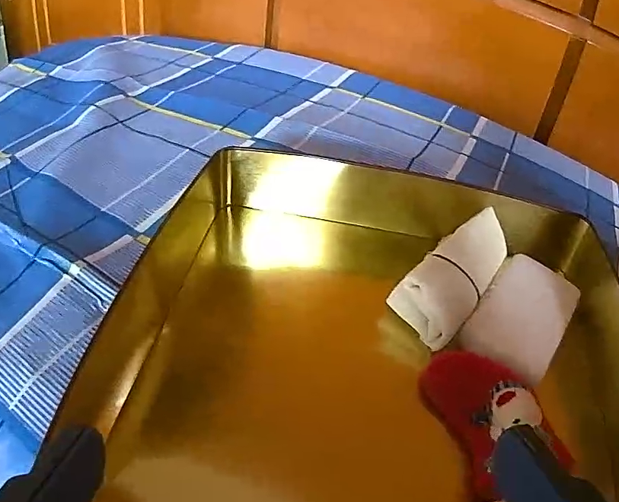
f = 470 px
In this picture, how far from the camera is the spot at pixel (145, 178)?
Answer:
36.3cm
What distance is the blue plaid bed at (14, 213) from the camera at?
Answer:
31.1cm
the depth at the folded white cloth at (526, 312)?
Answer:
27.0cm
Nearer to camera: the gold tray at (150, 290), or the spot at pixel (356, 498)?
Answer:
the spot at pixel (356, 498)
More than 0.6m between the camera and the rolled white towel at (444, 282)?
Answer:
no
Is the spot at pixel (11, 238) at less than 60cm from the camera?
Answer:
yes
